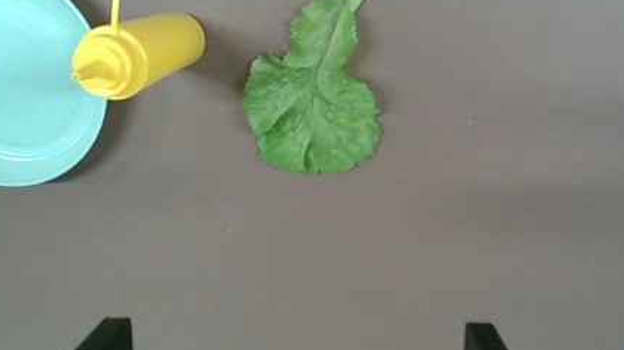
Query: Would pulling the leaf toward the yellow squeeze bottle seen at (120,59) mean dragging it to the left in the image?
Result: yes
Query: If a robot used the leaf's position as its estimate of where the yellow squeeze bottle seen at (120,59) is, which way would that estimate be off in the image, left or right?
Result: right
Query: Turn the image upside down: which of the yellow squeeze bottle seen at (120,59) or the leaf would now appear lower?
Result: the yellow squeeze bottle
